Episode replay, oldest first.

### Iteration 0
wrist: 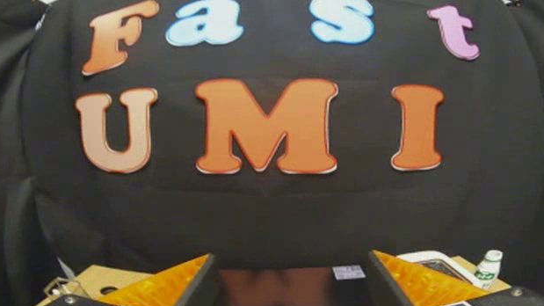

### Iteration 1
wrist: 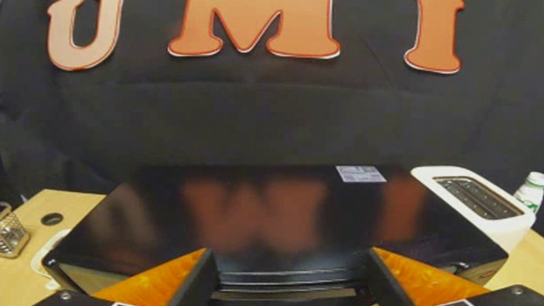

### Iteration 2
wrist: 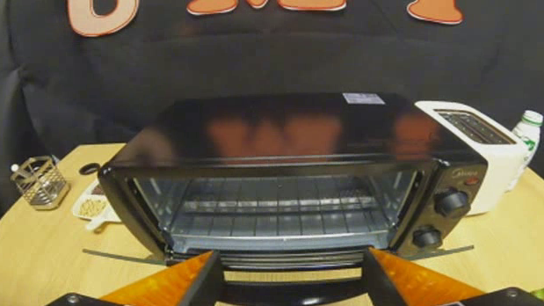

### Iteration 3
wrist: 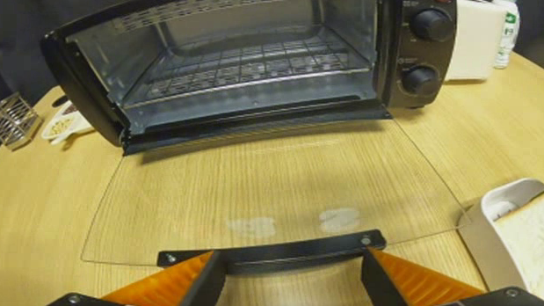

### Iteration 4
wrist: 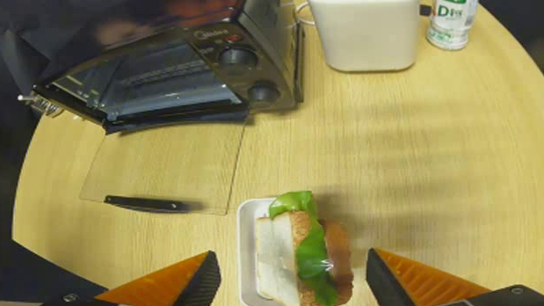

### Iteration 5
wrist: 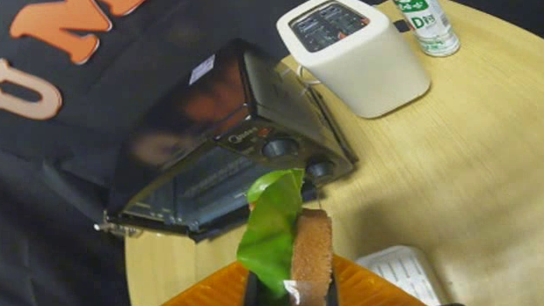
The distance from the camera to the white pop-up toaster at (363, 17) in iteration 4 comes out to 10.6 inches.
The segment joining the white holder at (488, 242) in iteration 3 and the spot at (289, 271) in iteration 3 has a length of 5.6 inches.
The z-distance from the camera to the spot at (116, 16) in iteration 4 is 13.4 inches.
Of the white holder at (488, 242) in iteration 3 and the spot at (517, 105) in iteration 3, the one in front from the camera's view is the white holder at (488, 242) in iteration 3.
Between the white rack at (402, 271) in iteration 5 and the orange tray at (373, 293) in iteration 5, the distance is 6.8 inches.
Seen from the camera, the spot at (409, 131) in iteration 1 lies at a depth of 25.8 inches.
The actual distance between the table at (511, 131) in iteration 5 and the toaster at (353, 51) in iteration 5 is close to 8.5 inches.
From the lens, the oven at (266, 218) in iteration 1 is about 9.1 inches away.
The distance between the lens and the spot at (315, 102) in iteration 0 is 28.1 inches.
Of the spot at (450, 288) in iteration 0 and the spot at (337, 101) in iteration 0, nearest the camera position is the spot at (450, 288) in iteration 0.
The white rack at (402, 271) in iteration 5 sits 9.2 inches from the camera.
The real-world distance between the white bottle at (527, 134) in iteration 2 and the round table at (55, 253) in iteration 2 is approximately 33.5 inches.
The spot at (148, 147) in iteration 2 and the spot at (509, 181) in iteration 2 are 19.3 inches apart.
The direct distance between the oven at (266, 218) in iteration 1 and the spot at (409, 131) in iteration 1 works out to 22.0 inches.
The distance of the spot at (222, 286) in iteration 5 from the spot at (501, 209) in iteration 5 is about 11.2 inches.
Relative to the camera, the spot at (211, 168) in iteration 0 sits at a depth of 29.2 inches.
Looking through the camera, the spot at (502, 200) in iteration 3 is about 6.9 inches away.
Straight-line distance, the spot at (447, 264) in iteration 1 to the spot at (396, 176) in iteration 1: 6.9 inches.
